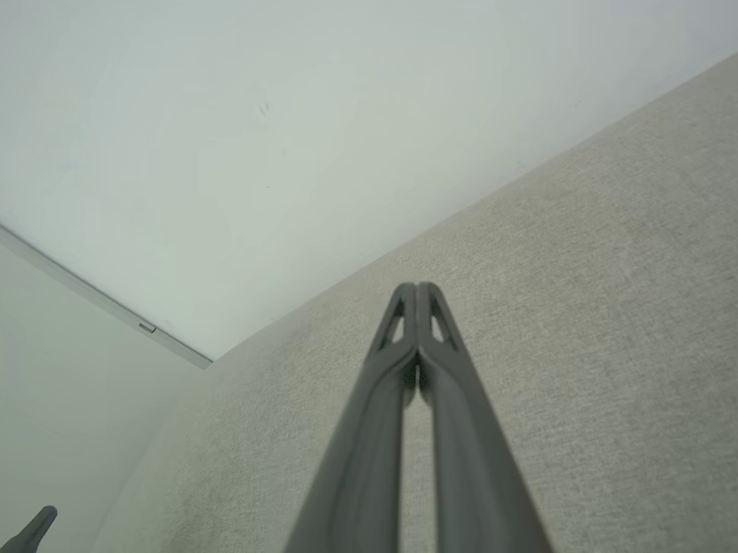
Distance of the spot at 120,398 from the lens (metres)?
Around 0.886 metres

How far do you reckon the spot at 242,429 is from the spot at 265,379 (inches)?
Around 2.6 inches

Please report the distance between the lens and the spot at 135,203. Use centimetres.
Around 77.7 centimetres

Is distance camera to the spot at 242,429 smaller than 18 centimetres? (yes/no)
No

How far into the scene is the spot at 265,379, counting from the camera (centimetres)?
Around 48.4 centimetres

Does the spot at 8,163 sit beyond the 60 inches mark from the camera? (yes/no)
No

